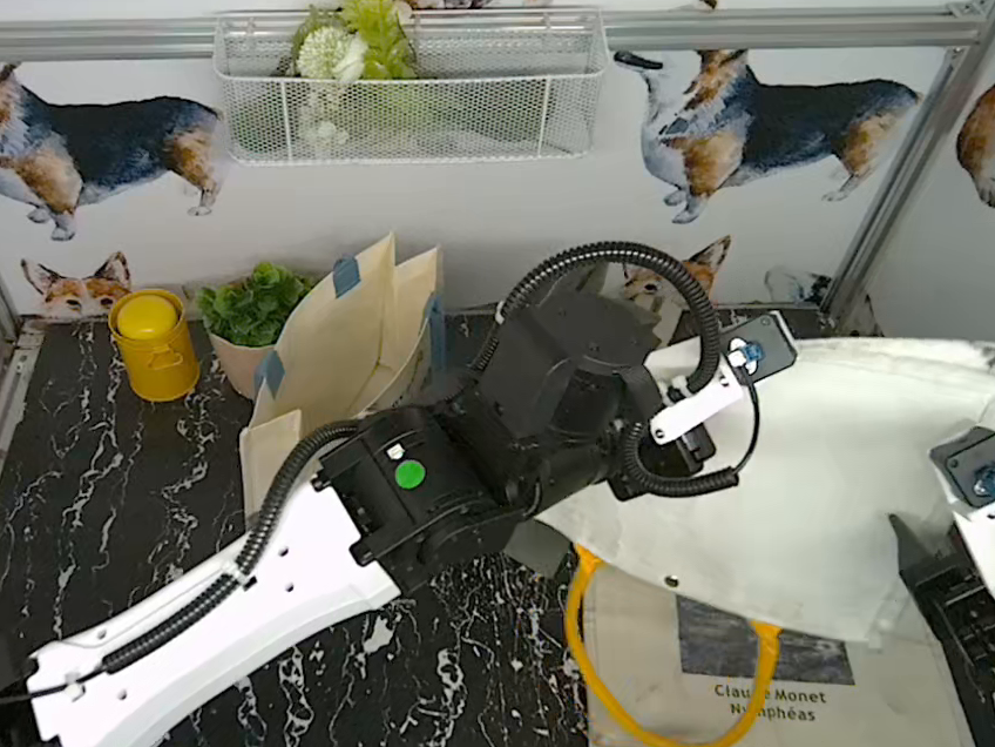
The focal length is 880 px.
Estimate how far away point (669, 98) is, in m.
1.037
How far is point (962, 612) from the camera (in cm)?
48.4
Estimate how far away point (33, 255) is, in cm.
118.6
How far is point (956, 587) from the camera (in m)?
0.482
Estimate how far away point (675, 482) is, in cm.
51.5
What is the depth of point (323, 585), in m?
0.419
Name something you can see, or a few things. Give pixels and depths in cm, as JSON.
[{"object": "yellow cylindrical canister", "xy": [157, 358], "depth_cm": 108.4}, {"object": "white wire mesh basket", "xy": [484, 85], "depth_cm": 86.3}, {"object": "small potted green plant", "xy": [244, 320], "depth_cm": 104.5}, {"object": "fern and white flower", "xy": [340, 47], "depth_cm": 84.0}]
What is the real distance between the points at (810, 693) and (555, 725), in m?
0.256
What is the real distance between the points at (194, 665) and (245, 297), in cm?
67.3
